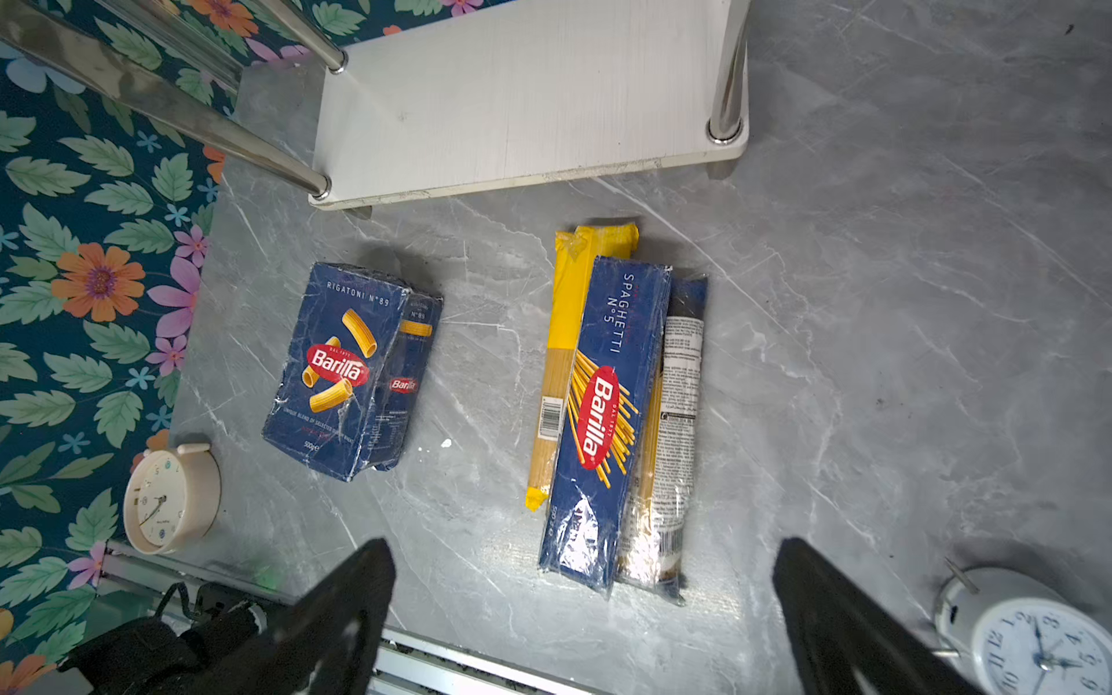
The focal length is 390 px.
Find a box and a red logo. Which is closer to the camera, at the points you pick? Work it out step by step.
Box: pixel (337, 421), depth: about 42.4 cm
Red logo: pixel (600, 397), depth: about 33.7 cm
Compare the depths: 33.7 < 42.4
Answer: red logo
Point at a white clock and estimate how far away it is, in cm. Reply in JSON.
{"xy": [171, 500], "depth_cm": 51.8}
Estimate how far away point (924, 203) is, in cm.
34.8
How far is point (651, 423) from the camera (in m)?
0.354
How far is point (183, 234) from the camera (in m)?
0.655
